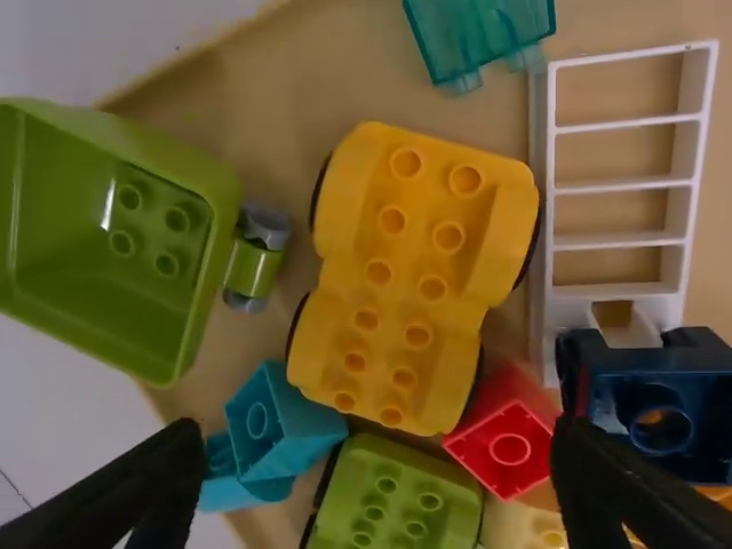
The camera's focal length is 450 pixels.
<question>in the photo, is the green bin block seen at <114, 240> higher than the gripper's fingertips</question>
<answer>Yes</answer>
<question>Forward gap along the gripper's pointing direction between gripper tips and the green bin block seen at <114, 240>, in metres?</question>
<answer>Around 0.058m</answer>
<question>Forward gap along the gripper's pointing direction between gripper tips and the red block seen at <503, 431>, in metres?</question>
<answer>Around 0.035m</answer>
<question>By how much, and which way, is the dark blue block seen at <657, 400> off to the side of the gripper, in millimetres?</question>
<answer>Right by 64mm</answer>
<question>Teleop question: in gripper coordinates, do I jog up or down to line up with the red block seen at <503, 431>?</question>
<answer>Down</answer>
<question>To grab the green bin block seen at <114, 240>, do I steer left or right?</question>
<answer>Left</answer>
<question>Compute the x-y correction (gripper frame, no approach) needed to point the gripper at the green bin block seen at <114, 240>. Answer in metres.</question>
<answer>Left by 0.081m; up by 0.023m</answer>
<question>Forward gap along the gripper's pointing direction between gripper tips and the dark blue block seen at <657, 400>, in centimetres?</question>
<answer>Around 0.8cm</answer>
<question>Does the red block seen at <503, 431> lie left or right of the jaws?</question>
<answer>Right</answer>
